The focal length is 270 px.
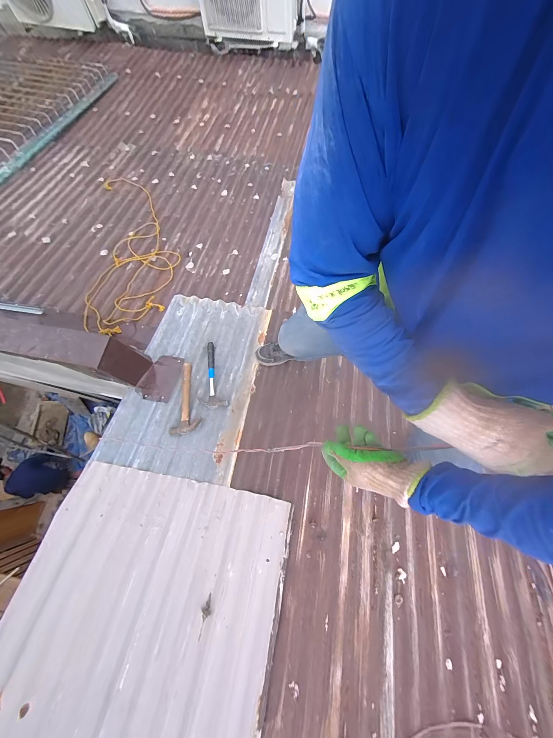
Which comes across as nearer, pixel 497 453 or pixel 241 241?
pixel 497 453

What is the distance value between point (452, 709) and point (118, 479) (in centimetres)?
126.9

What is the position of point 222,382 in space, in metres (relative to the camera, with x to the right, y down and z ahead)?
(-0.247, 0.064, 1.253)

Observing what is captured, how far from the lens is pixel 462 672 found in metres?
0.833

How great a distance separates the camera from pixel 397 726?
0.763 meters

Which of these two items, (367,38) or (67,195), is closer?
(367,38)

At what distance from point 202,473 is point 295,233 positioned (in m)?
1.000

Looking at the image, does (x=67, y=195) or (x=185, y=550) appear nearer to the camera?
(x=185, y=550)

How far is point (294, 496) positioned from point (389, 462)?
2.402 feet

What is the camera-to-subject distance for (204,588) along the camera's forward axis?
0.895 metres

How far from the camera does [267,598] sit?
88.3cm

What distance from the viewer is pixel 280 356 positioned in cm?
128.8

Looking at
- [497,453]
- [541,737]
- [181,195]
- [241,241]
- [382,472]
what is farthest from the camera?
[181,195]

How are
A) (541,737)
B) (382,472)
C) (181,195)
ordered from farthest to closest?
1. (181,195)
2. (541,737)
3. (382,472)

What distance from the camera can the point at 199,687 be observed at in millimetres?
772

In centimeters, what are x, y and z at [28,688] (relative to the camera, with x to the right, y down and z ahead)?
(-70.1, 90.6, 77.4)

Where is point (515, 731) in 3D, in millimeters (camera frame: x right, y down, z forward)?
(679, 1026, 775)

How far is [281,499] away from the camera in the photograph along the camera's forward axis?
103.0 cm

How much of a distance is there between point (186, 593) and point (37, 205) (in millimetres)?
2585

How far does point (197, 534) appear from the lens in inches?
38.09

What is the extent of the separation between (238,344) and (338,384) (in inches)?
20.86

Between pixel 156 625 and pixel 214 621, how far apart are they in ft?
0.586

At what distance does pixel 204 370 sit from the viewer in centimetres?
130.4
